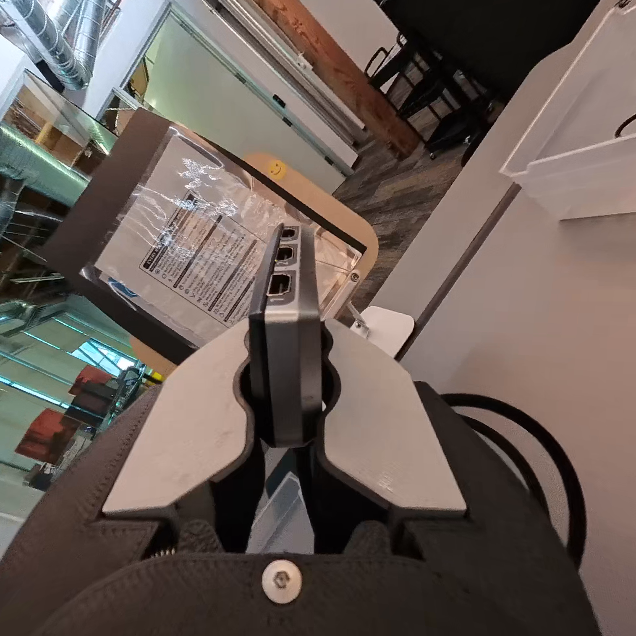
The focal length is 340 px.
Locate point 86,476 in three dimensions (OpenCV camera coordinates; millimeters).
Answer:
(-48, 33, 63)

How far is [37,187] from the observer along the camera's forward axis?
12.393 feet

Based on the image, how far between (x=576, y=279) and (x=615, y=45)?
10.83 inches

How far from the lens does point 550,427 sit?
1.020 ft

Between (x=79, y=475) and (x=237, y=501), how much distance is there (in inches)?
1.30

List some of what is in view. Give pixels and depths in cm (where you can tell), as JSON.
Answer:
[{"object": "switch", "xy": [284, 336], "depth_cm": 7.6}, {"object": "framed notice", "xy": [191, 244], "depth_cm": 46.2}, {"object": "grey table", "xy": [544, 357], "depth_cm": 35.5}, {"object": "clear plastic bin", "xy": [605, 135]}]

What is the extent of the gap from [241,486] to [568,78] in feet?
1.795

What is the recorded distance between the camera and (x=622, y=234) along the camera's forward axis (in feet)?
1.234

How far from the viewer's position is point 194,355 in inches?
3.96

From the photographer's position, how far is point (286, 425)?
3.30 inches

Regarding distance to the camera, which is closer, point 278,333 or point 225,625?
point 225,625

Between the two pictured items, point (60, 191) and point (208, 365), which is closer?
point (208, 365)

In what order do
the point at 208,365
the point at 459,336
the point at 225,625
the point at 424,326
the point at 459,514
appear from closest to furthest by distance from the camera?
the point at 225,625 → the point at 459,514 → the point at 208,365 → the point at 459,336 → the point at 424,326

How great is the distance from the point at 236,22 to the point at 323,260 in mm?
4892

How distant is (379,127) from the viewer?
294.8 cm

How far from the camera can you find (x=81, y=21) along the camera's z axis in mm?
2729

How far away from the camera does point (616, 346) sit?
313 mm

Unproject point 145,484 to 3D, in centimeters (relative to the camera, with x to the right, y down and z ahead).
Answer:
(-3.5, 3.4, 6.2)
